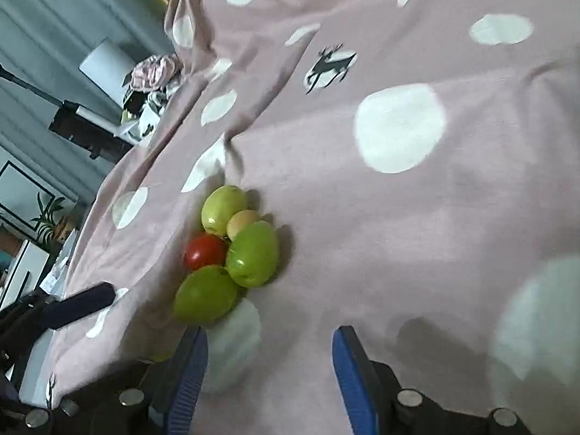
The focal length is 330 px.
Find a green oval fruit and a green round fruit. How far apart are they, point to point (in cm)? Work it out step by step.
Green oval fruit: pixel (253, 251), depth ≈ 19.8 cm
Green round fruit: pixel (230, 200), depth ≈ 24.8 cm
Gap in the image plane ≈ 4.4 cm
Depth gap = 24.8 - 19.8 = 5.0 cm
Straight-line distance = sqrt(gap in the image plane^2 + depth gap^2) = sqrt(4.4^2 + 5.0^2) = 6.7 cm
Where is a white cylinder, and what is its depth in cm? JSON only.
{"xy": [106, 65], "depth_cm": 95.5}
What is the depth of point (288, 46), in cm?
43.4
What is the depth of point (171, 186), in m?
0.397
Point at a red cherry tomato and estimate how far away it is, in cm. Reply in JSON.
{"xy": [205, 249], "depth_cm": 24.4}
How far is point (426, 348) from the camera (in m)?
0.131
